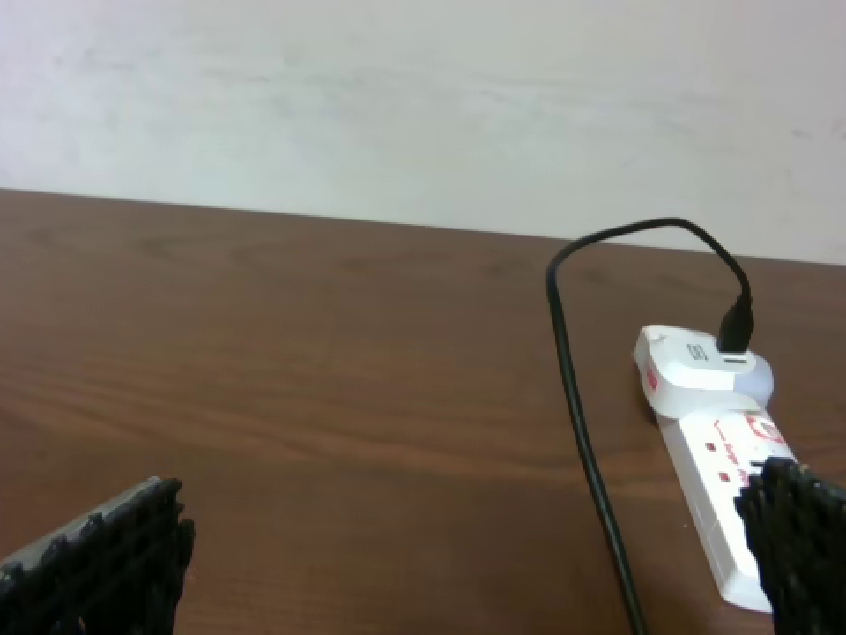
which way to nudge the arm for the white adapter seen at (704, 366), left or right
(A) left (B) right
(B) right
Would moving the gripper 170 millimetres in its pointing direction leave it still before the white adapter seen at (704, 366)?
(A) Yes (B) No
(A) Yes
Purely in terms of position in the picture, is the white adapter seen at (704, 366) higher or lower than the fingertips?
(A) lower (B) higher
(B) higher
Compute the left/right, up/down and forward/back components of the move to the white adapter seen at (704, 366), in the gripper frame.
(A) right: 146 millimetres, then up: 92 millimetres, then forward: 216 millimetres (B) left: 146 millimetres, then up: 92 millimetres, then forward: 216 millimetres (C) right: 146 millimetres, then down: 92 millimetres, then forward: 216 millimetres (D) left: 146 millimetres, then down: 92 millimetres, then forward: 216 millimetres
(C) right: 146 millimetres, then down: 92 millimetres, then forward: 216 millimetres
